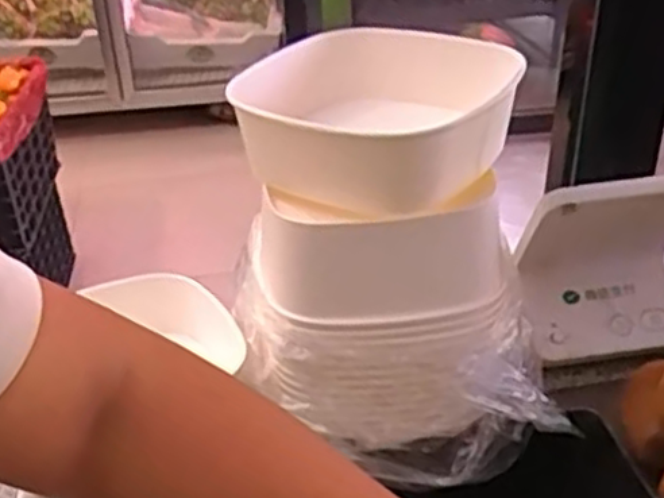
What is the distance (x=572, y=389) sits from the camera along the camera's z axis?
62.3 centimetres

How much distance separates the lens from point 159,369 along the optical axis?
367 mm

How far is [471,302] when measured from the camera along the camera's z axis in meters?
0.54

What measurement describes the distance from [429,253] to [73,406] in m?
0.29

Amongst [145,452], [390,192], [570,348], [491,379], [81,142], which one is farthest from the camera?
[81,142]

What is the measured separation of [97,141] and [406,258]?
7.704 feet

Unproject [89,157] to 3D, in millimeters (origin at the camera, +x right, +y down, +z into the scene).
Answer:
(-756, -286, 2711)

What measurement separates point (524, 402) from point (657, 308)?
13.9 cm

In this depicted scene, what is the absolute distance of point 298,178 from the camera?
53.4 cm

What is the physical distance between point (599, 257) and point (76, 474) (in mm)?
404

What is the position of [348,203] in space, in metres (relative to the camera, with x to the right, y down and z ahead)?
(0.010, -0.027, 0.527)

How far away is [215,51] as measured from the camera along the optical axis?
284.0 centimetres

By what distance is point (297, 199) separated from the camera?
0.55 meters

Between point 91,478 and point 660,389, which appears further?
point 660,389

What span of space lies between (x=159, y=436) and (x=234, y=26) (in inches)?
103.01

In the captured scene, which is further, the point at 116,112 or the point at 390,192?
the point at 116,112

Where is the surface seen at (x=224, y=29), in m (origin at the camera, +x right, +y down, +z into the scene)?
(-0.347, -0.708, 2.845)

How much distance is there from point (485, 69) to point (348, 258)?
15.4 centimetres

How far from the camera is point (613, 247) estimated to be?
0.61 metres

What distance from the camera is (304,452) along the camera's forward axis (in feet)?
1.21

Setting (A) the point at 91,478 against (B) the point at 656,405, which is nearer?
(A) the point at 91,478

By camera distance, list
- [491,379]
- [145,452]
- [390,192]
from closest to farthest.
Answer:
[145,452], [390,192], [491,379]

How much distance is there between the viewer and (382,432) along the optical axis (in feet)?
1.83
